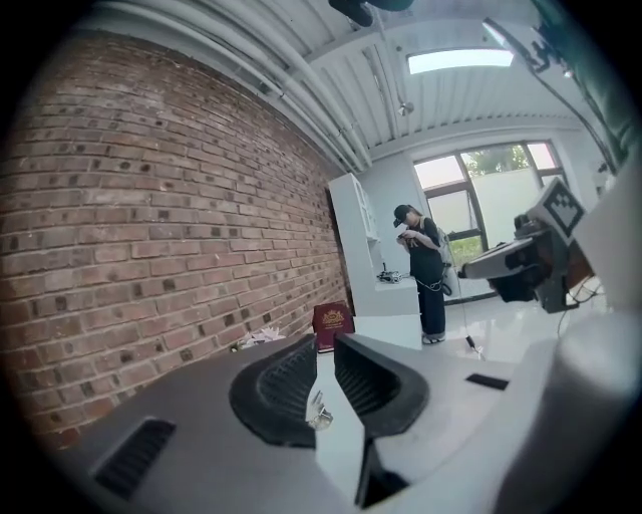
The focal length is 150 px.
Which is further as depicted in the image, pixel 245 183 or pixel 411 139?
pixel 411 139

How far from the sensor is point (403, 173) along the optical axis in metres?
2.142

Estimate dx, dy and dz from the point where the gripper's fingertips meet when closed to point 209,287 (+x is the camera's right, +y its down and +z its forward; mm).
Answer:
(-423, 59, 362)

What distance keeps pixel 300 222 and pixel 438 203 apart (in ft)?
8.342

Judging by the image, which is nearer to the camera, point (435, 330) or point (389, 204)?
point (435, 330)

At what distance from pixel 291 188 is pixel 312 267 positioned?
593 mm

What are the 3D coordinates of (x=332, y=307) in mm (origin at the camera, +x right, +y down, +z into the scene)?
(46, 241, 694)

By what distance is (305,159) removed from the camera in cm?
128.3

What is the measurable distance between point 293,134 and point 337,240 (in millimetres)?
1136

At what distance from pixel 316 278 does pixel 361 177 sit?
220.5 centimetres

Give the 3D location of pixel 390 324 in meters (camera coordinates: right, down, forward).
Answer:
(0.339, 0.339, 0.681)

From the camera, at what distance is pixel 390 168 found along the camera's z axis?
2223 mm

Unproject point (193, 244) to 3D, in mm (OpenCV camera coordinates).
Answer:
(-467, -45, 446)

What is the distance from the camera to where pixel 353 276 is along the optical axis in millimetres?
1405

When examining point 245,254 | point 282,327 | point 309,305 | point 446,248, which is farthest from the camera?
point 446,248

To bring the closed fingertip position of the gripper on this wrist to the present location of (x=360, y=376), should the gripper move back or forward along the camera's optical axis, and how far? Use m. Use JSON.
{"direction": "back", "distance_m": 0.038}

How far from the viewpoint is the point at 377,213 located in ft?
7.777

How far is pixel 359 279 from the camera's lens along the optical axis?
4.530 ft

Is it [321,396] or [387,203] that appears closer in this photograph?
[321,396]

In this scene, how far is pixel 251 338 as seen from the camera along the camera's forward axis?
454mm

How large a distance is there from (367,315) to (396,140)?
273.6cm

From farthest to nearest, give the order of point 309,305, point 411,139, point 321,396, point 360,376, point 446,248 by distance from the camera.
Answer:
point 411,139, point 446,248, point 309,305, point 321,396, point 360,376

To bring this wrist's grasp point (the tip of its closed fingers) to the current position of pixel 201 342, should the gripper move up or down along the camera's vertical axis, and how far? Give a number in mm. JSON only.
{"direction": "down", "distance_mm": 243}

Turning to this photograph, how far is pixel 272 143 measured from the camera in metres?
0.915

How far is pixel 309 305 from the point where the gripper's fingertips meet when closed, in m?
0.884

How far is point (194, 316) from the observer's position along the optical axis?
40.1cm

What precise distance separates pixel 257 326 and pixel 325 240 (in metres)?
0.894
